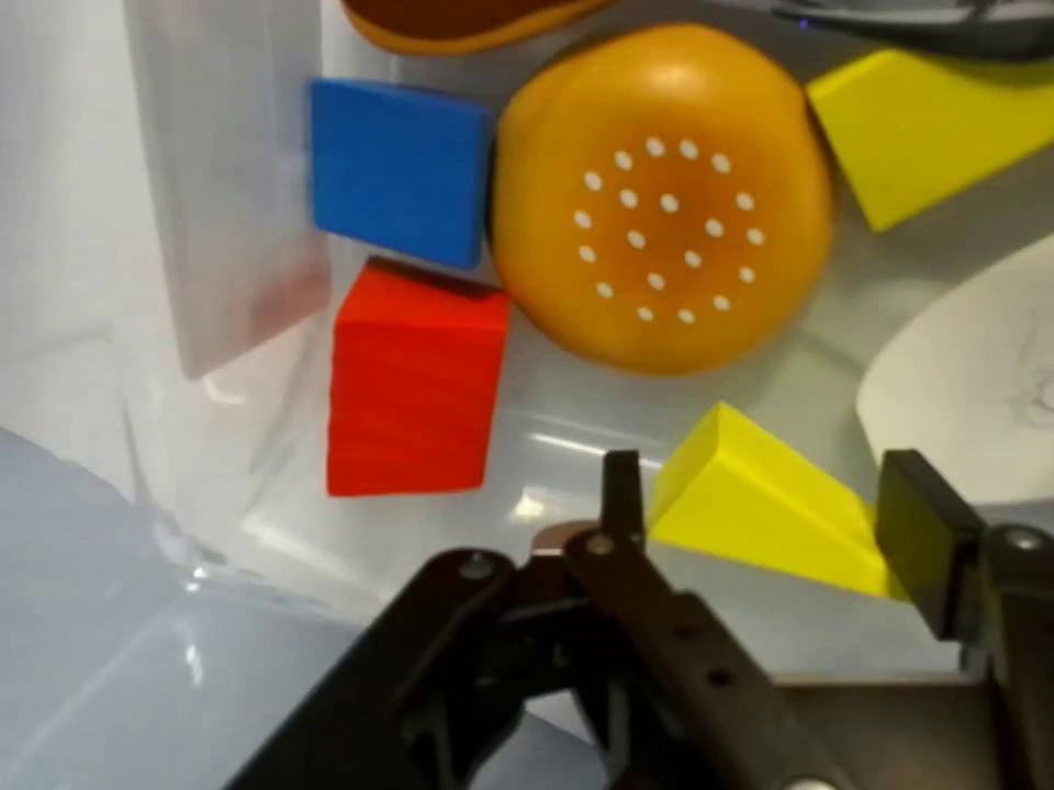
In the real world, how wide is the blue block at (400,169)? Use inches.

1.5 in

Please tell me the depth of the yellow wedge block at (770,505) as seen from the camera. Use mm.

160 mm

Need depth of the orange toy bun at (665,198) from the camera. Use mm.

154 mm

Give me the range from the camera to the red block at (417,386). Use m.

0.177 m

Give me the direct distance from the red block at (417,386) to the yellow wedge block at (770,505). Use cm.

8.0 cm

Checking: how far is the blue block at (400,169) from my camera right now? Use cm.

16.2 cm

